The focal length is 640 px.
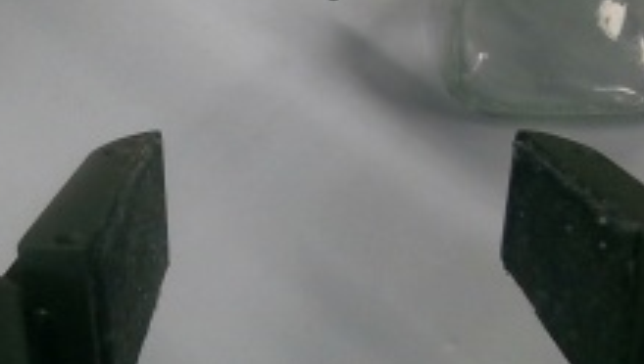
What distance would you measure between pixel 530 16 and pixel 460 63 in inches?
1.04

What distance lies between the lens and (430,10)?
20.9 centimetres

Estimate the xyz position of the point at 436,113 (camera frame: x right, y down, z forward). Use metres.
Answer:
(0.034, -0.021, 0.191)

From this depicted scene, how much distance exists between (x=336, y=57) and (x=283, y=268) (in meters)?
0.07

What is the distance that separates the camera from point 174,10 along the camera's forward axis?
22.2 centimetres

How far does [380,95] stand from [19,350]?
0.15m

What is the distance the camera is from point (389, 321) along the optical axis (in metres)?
0.17

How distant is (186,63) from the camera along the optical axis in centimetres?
21.0

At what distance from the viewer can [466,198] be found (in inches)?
7.01

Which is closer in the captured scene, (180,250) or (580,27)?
(580,27)

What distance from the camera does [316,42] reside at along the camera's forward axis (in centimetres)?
20.8

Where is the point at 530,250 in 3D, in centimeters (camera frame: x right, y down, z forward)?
(3.0, 1.0, 9.5)

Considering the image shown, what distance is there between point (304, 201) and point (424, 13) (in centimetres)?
7.7

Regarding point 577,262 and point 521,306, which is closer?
point 577,262

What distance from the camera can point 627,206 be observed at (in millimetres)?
79

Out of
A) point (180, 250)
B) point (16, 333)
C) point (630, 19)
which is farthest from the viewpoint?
point (180, 250)

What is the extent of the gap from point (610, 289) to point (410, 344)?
3.52 inches

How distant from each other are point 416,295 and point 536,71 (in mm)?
67

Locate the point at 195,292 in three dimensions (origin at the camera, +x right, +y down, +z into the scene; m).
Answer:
(-0.034, 0.030, 0.173)

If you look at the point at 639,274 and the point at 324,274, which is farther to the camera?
the point at 324,274

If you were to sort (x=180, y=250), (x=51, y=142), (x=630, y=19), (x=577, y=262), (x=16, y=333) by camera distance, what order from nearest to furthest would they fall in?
(x=16, y=333), (x=577, y=262), (x=630, y=19), (x=180, y=250), (x=51, y=142)

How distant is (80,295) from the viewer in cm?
6.8

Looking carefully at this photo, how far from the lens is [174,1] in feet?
0.73
